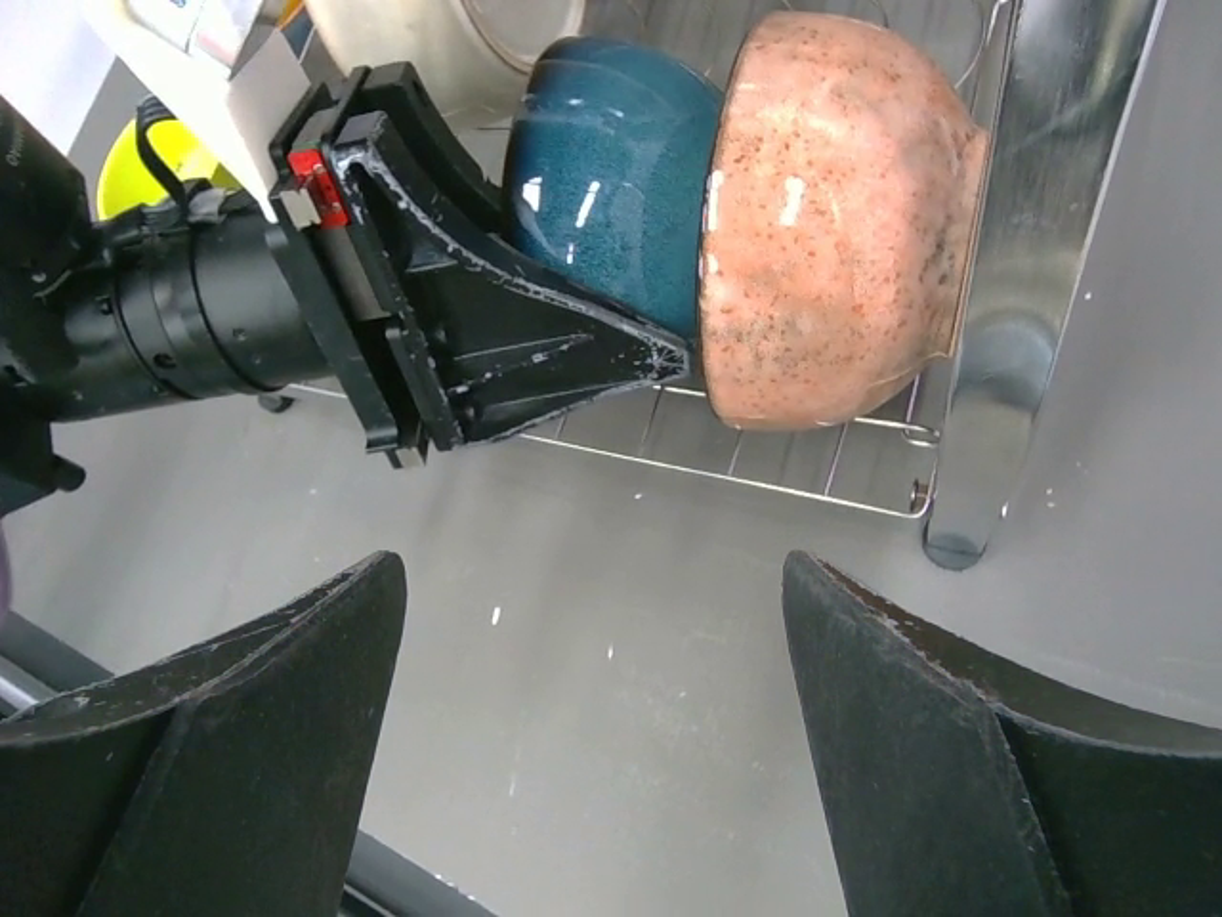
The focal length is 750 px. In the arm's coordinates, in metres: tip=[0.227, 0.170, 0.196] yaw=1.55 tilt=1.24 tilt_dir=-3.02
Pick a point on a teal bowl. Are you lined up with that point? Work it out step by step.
Teal bowl: at (613, 134)
Spot straight below the gripper: (760, 653)
Offset right in the image ~ -0.005 m
Offset up in the image ~ 0.131 m
Image right, in the arm's axes = (cos(yaw), sin(yaw)) = (cos(1.55), sin(1.55)) = (0.021, 1.000)
Image up, in the arm's axes = (-sin(yaw), cos(yaw)) = (-1.000, 0.021)
Move = offset right * image right + offset up * image up = -0.005 * (0.021, 1.000) + 0.131 * (-1.000, 0.021) = (-0.131, -0.002) m
Target = tip + move = (0.227, 0.170) + (-0.131, -0.002) = (0.096, 0.168) m
Length of the move = sqrt((-0.131)**2 + (-0.002)**2) = 0.131 m
Lined up (within 0.02 m)? 0.131 >= 0.02, so no
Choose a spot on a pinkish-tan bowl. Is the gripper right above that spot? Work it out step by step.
Pinkish-tan bowl: at (846, 167)
Spot straight below the gripper: (760, 653)
Offset right in the image ~ 0.057 m
Offset up in the image ~ 0.097 m
Image right, in the arm's axes = (cos(yaw), sin(yaw)) = (cos(1.55), sin(1.55)) = (0.021, 1.000)
Image up, in the arm's axes = (-sin(yaw), cos(yaw)) = (-1.000, 0.021)
Move = offset right * image right + offset up * image up = 0.057 * (0.021, 1.000) + 0.097 * (-1.000, 0.021) = (-0.096, 0.059) m
Target = tip + move = (0.227, 0.170) + (-0.096, 0.059) = (0.131, 0.229) m
Length of the move = sqrt((-0.096)**2 + 0.059**2) = 0.113 m
Lined up (within 0.02 m)? 0.113 >= 0.02, so no
